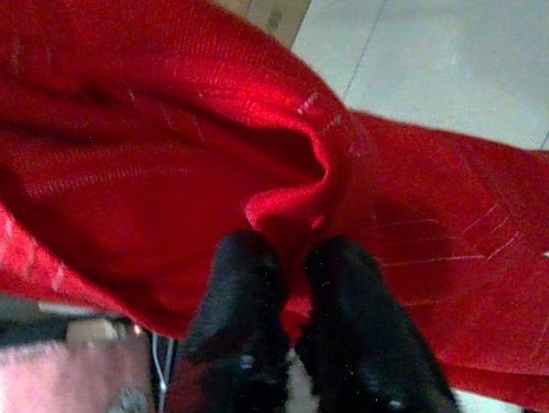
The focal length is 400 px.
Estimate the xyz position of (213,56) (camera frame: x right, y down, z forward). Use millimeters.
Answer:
(-13, -31, 81)

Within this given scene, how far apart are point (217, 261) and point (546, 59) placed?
0.80 meters

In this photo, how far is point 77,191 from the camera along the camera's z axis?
0.09 metres

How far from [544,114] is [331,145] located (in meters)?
0.73

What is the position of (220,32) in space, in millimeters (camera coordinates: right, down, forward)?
(-11, -35, 78)

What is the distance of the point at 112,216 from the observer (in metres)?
0.09

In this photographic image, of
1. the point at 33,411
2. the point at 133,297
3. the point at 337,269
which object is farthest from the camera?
the point at 33,411

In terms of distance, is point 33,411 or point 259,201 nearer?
point 259,201

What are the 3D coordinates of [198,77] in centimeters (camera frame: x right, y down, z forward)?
(-1.7, -2.8, 8.6)

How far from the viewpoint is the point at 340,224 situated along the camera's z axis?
0.295 feet

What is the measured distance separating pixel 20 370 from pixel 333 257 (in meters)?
0.90

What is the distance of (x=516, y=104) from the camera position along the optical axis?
2.272 feet

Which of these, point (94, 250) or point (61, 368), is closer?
point (94, 250)

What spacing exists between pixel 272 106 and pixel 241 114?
1.0 centimetres

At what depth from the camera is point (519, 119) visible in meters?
0.68

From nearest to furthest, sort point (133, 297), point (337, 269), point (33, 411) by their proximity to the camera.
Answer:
1. point (337, 269)
2. point (133, 297)
3. point (33, 411)

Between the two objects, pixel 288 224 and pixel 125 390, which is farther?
pixel 125 390

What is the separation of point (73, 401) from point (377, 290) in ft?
2.82

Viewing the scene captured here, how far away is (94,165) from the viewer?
3.49 inches

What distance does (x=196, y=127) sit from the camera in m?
0.10

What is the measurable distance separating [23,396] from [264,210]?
0.88m

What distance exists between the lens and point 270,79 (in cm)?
7.9

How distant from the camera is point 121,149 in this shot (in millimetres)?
91
